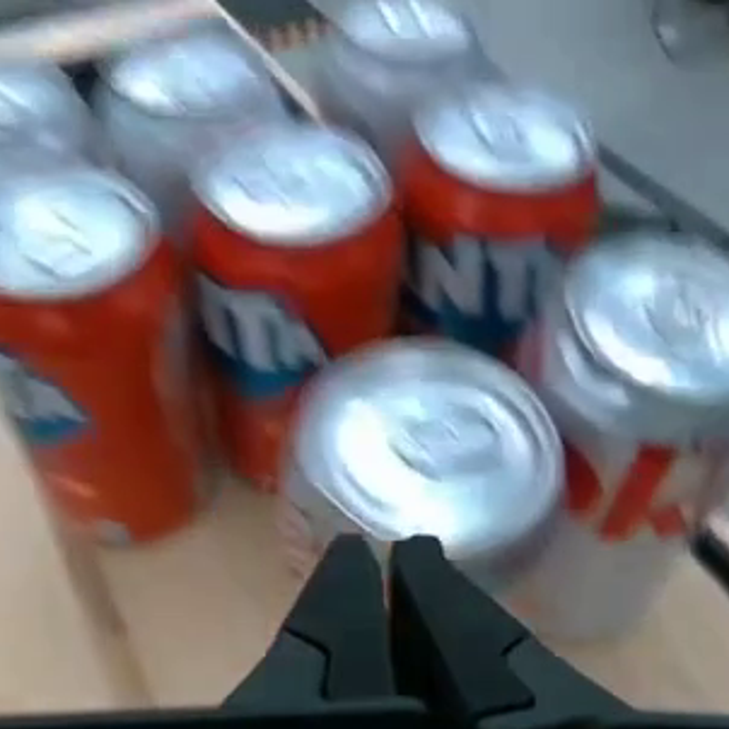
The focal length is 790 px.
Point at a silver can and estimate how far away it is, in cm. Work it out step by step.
Pixel: (660, 346)
Edges: (522, 369), (725, 500)
Span in the image = sqrt((725 - 522)^2 + (500 - 369)^2) = 242 px
True span: about 6.2 cm
Distance = focal length * true span / span in the image = 790 * 6.2 / 242 = 20.2 cm
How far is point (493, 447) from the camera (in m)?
0.167
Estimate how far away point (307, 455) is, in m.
0.168
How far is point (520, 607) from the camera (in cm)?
26.6
